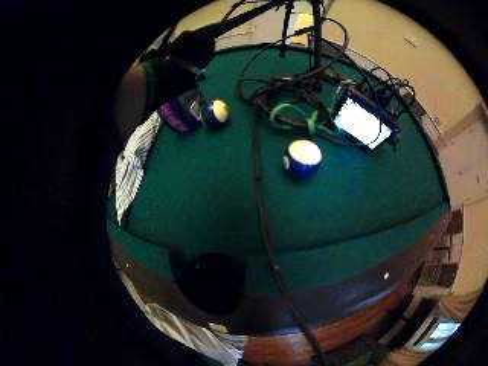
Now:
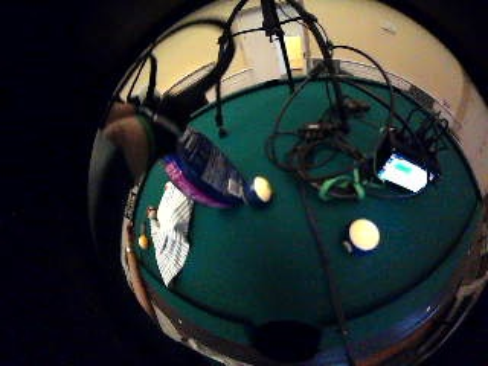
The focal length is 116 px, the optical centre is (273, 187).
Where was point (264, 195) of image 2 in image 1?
[220, 116]
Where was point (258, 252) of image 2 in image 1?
[203, 169]
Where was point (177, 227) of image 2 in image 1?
[137, 153]
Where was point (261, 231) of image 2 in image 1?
[210, 149]
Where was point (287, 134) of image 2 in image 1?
[261, 82]
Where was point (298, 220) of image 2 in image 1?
[246, 142]
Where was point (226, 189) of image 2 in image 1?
[188, 108]
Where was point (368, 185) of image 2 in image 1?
[323, 129]
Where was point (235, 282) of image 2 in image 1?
[177, 202]
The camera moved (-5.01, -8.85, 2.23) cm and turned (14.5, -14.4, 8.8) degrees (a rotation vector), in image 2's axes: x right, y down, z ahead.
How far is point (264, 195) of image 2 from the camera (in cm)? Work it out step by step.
Match in image 1: (220, 116)
Lens distortion: too large to triangulate
Estimated depth ≈ 21.2 cm
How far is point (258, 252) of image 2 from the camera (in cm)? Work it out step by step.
Match in image 1: (203, 169)
Lens distortion: too large to triangulate
Estimated depth ≈ 20.0 cm
